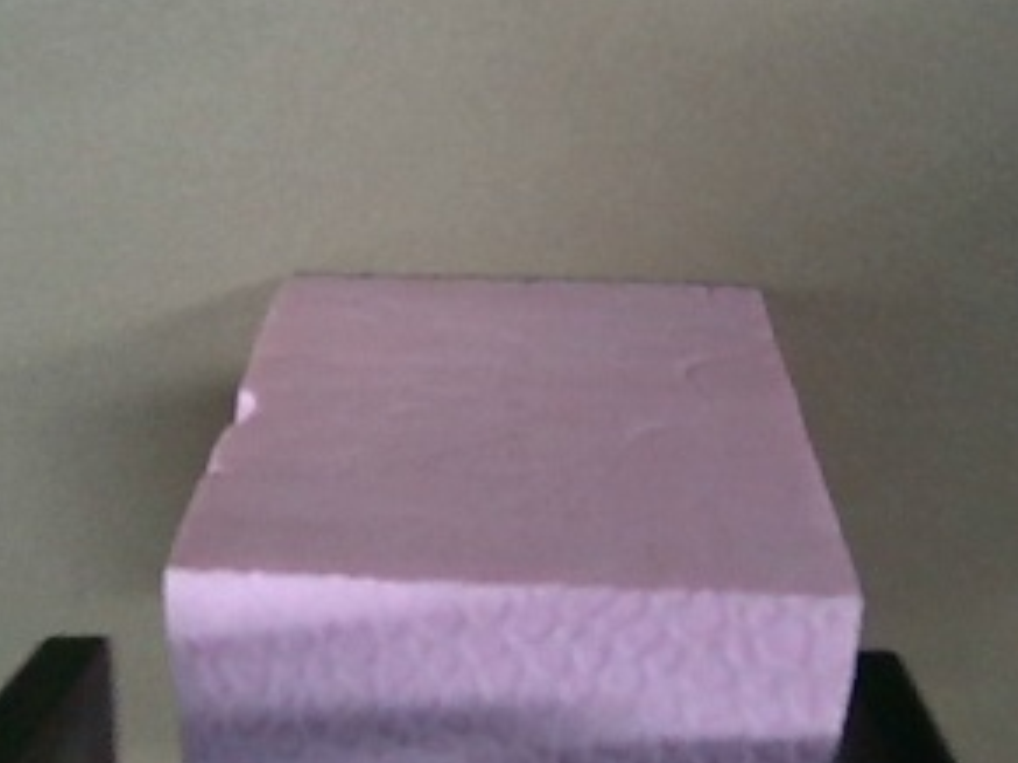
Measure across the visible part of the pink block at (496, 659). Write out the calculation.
Real span: about 5.9 cm
Edges: (173, 659), (855, 659)
Apparent span = 855 - 173 = 682 px
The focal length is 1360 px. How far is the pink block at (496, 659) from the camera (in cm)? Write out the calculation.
Depth = focal length * real span / apparent span = 1360 * 5.9 / 682 = 11.8 cm
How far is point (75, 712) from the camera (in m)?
0.14
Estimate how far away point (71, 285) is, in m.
0.17
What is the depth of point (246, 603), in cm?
11.5
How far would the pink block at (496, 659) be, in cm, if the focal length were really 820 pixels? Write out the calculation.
Depth = focal length * real span / apparent span = 820 * 5.9 / 682 = 7.1 cm
